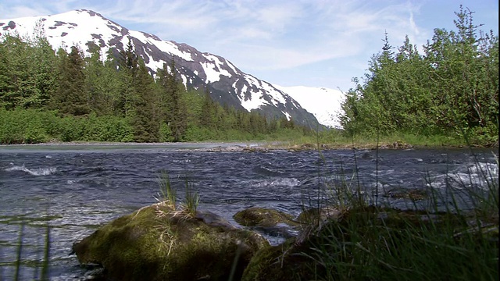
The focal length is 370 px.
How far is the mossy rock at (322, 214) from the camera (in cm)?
237.1
